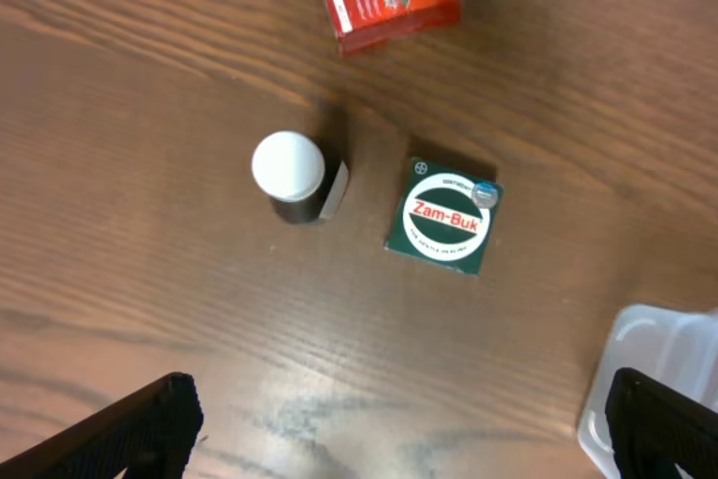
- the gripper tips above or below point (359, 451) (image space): above
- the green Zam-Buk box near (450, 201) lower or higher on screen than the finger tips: higher
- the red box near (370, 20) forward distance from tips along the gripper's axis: 23 cm
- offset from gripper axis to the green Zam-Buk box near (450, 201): 4 cm right, 3 cm down
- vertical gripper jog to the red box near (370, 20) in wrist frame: 8 cm up
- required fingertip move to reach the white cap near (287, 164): 5 cm left, 2 cm up, 11 cm forward
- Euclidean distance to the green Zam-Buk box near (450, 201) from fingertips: 20 cm
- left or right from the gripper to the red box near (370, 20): left
